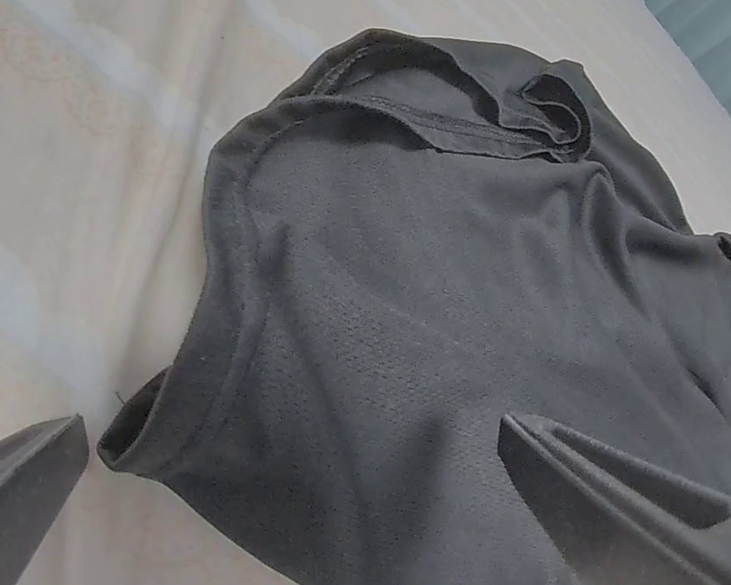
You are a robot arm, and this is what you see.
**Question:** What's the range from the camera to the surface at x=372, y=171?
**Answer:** roughly 15.9 cm

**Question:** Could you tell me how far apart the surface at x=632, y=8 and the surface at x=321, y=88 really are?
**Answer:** roughly 94.8 cm

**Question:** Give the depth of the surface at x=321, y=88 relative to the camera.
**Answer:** roughly 15.2 cm

